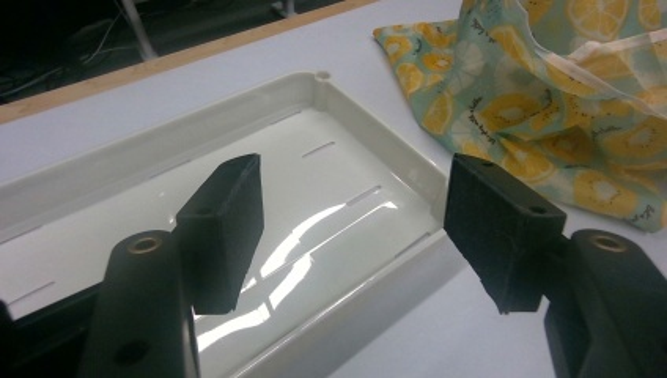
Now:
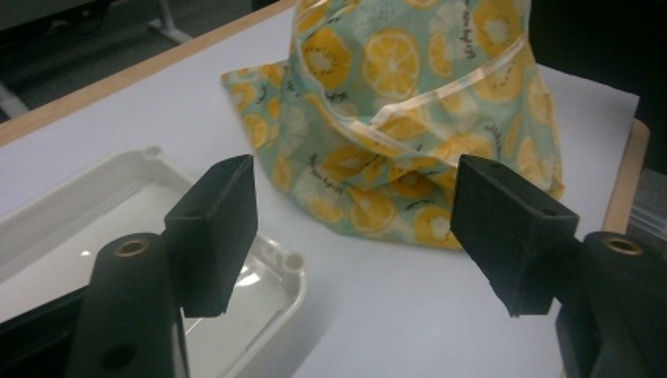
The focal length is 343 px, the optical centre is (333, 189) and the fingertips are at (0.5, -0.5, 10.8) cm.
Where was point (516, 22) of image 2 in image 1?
out of view
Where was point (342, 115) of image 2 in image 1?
[540, 45]
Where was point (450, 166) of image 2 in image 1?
[643, 119]
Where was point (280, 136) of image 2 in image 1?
[452, 73]
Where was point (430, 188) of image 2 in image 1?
[588, 155]
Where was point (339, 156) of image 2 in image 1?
[503, 103]
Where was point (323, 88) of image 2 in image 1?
[527, 17]
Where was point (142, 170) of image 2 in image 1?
[307, 93]
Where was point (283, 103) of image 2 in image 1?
[463, 40]
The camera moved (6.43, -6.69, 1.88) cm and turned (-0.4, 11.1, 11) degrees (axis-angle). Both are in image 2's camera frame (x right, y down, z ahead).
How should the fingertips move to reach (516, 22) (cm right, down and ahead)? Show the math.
Same point in image 1: out of view, so can't triangulate
Estimated depth ≈ 25.0 cm
Right of the camera ≈ 13.5 cm
Down from the camera ≈ -12.3 cm
From the fingertips = (right, down, depth) − fingertips = (13.5, -12.3, 25.0) − (0.5, -0.5, 10.8) = (13.0, -11.8, 14.2) cm
Is that point where the fingertips would close? no
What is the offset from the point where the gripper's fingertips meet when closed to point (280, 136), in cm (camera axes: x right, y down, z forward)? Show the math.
Same point in image 1: (452, 73)
Lens distortion: small
With the camera's turn undone = (452, 73) rotated by (0.4, -11.1, -11) degrees = (359, 61)
Shift in x = 359 − 280 = 79 px
Pixels from centre = 359 − 333 = 26 px
Depth = (focal length × move right − pixels from centre × move ahead) / shift = (343 × 6.43 − 26 × 1.88) / 79 = (2205.49 − 48.88) / 79 = 2156.61 / 79 = 27.3 cm
Right of the camera = (x − centre x) × depth / focal length = (280 − 333) × 27.3 / 343 = -4.2 cm
Down from the camera = (y − centre y) × depth / focal length = (136 − 189) × 27.3 / 343 = -4.2 cm
From the fingertips = (right, down, depth) − fingertips = (-4.2, -4.2, 27.3) − (0.5, -0.5, 10.8) = (-4.7, -3.7, 16.5) cm
Is that point where the fingertips would close? no
